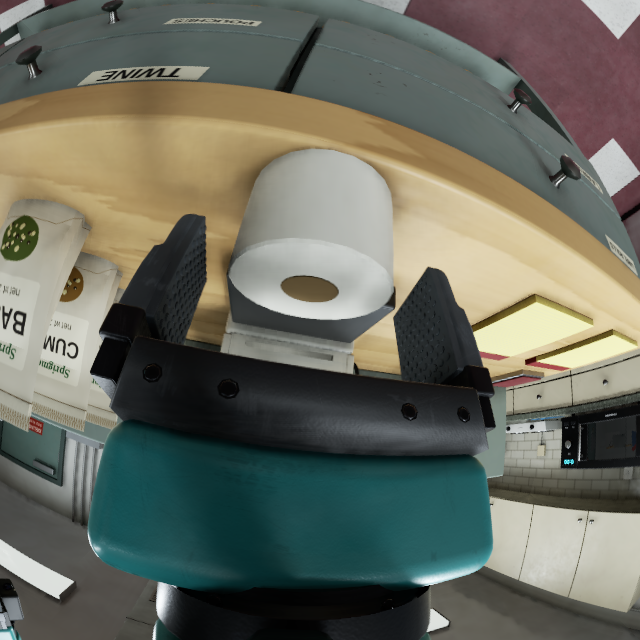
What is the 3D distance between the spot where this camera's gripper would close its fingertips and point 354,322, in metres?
0.117

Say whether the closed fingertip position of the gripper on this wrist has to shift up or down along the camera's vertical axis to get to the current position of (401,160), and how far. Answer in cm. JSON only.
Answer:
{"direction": "up", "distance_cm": 4.9}

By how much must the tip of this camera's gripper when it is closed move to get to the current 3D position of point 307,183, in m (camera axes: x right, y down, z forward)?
(-0.001, -0.029, -0.028)

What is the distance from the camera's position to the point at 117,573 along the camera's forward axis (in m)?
1.214

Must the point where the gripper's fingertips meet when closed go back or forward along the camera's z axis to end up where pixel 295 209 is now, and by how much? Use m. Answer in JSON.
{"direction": "back", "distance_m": 0.032}

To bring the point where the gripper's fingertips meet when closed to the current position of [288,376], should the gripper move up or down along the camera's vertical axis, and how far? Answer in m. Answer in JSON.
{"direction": "down", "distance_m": 0.034}

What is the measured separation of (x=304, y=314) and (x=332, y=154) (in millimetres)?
79

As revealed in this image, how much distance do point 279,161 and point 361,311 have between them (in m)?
0.078

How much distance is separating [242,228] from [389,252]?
5.8cm

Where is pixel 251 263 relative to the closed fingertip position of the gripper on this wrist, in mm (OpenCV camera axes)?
(-22, 0, -21)

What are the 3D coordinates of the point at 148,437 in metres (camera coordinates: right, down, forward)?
(-0.034, 0.023, 0.049)

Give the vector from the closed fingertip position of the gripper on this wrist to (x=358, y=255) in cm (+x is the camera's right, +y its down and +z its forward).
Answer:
(1.6, 0.0, -3.3)

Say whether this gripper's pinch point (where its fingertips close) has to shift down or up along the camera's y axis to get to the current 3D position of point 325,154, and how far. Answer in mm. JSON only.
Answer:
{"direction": "up", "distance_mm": 46}

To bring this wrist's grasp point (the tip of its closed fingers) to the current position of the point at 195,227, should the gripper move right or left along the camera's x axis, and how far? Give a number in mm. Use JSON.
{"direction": "left", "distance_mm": 43}

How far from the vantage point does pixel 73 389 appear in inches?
7.43

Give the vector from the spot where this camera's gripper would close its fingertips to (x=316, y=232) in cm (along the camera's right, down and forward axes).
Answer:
(0.2, -0.7, -3.6)

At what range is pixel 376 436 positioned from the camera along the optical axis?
0.206 feet

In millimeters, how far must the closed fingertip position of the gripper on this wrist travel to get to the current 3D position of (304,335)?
165

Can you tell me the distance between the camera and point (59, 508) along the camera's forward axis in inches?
64.21

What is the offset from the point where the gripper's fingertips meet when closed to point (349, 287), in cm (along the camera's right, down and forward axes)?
(1.5, 0.8, -1.1)
